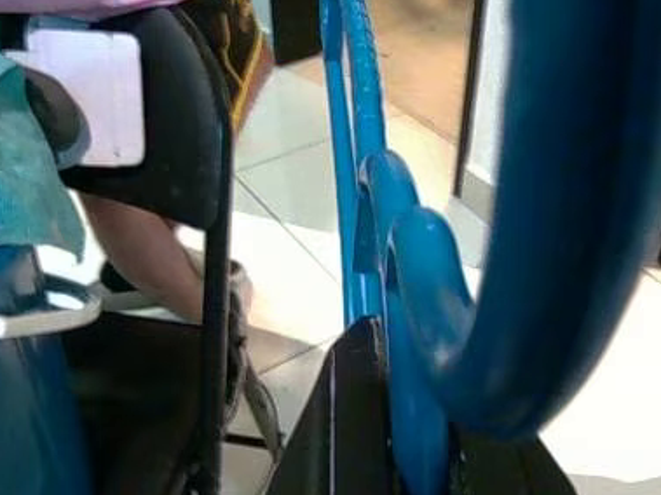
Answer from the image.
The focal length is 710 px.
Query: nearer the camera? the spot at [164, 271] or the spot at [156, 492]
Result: spot at [156, 492]
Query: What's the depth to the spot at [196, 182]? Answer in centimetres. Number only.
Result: 56.4
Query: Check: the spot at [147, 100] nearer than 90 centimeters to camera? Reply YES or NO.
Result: YES
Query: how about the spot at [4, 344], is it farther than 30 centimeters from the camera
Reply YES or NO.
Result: YES
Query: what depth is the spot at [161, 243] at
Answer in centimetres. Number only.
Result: 95.7
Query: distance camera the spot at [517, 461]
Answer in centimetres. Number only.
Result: 7.0
